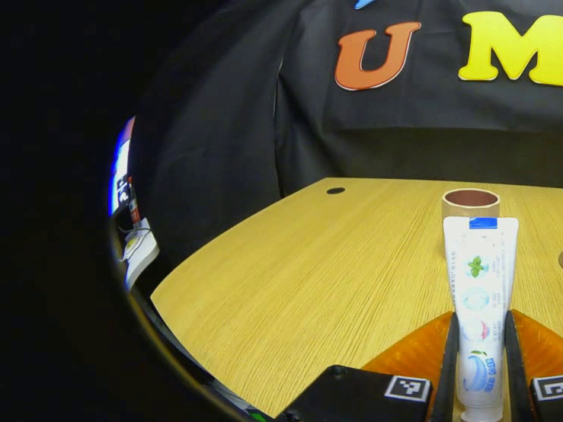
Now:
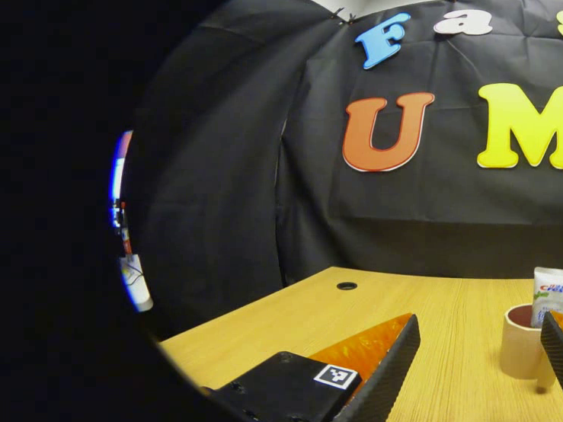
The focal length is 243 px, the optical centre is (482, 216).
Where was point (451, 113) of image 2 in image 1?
[436, 36]
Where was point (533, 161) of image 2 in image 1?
[512, 75]
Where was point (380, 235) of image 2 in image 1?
[369, 145]
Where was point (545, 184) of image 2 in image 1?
[523, 96]
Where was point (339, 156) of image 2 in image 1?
[331, 80]
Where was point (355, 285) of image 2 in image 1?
[343, 189]
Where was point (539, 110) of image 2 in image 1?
[521, 33]
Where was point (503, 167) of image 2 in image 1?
[483, 79]
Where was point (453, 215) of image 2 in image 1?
[435, 123]
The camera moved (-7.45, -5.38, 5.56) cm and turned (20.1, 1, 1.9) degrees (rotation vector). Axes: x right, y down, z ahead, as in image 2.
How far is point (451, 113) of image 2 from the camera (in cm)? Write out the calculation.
In image 1: (436, 36)
Lens distortion: too large to triangulate
Depth by eye ~ 64.3 cm
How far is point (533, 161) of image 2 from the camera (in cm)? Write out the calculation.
In image 1: (512, 75)
Lens distortion: too large to triangulate
Depth by eye ~ 62.3 cm
